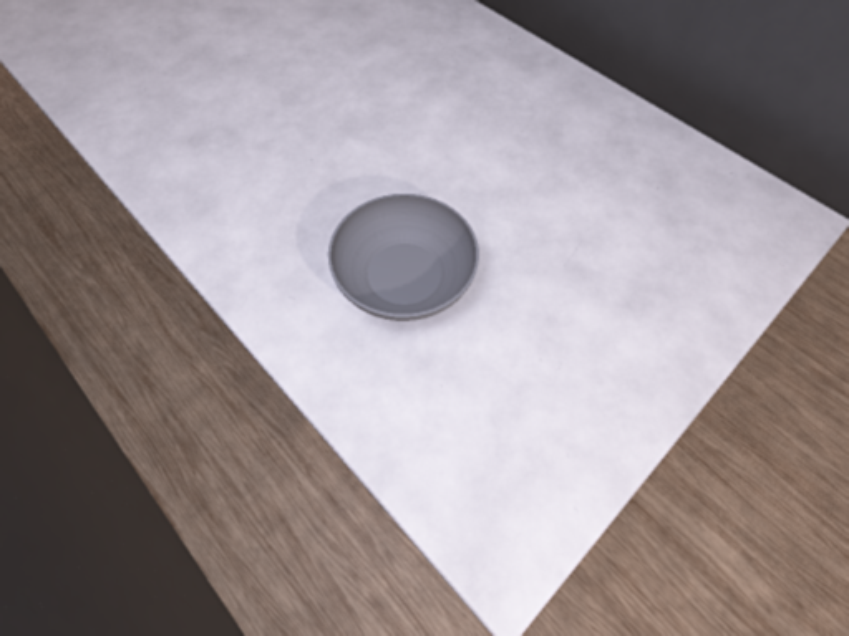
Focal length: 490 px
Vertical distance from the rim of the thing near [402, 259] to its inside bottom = 4.2 cm
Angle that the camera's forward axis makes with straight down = 28 degrees
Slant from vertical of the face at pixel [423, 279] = 90 degrees
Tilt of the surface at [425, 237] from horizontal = 32 degrees
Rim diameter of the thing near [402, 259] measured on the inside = 15.2 cm
